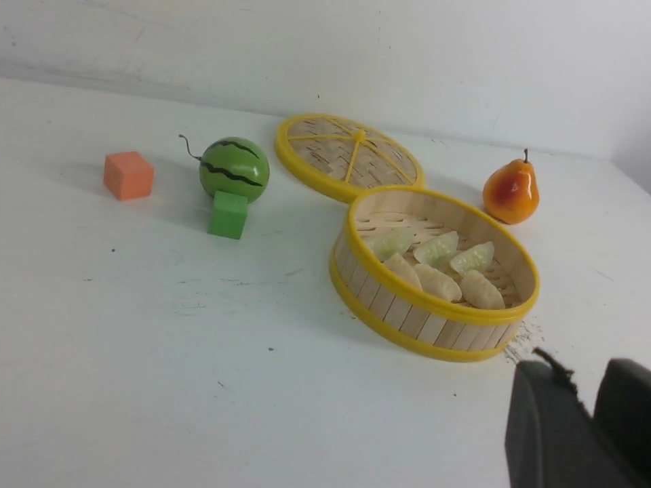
Pick the nearer of the spot at pixel (481, 461) and the spot at pixel (468, 280).
Answer:
The spot at pixel (481, 461).
Work out which of the spot at pixel (603, 436) and the spot at pixel (9, 209) is closer to the camera.
Answer:
The spot at pixel (603, 436).
I'm wondering how far the spot at pixel (530, 428) is from the spot at pixel (603, 436).
Answer:
11 mm.
Quick one: the spot at pixel (467, 427) nearer the lens than the spot at pixel (530, 428)?
Answer:
Nope.
distance from the spot at pixel (9, 209) to the spot at pixel (352, 312)?
Answer:
345 mm.
The spot at pixel (352, 312) is how far from the camera?
Answer:
622 mm.
